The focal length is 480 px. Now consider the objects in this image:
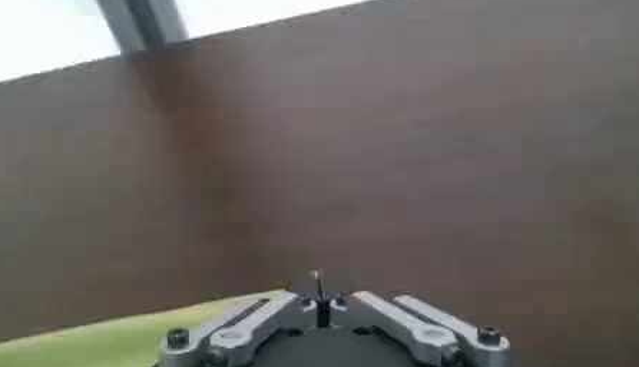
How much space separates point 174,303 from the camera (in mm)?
241

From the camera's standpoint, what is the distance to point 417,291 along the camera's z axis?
0.222 metres

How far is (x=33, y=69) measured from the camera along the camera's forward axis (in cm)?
66.4

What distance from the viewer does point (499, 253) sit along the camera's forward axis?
0.752ft

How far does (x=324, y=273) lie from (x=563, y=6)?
0.308 metres

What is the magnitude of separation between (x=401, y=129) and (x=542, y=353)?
160mm

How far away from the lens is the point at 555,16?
1.233 feet

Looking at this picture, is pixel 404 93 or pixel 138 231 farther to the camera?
pixel 404 93

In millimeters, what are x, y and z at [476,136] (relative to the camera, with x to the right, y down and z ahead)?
(95, -28, 292)

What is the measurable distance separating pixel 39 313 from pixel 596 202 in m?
0.297

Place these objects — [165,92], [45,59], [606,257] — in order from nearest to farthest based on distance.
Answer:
[606,257] → [165,92] → [45,59]

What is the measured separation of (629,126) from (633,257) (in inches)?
3.74

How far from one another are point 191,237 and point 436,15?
289 millimetres

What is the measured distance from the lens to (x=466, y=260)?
230 millimetres

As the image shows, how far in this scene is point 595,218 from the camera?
0.767 feet

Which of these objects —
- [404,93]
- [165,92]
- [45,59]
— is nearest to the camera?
[404,93]

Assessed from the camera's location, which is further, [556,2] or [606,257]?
[556,2]

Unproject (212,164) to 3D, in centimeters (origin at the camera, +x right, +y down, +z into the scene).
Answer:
(-7.3, -1.3, 32.0)

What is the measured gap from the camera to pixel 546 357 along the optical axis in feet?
0.626

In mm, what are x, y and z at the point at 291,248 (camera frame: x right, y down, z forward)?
(-15, 35, 254)

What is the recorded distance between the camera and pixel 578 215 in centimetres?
23.6

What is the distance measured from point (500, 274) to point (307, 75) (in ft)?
0.740
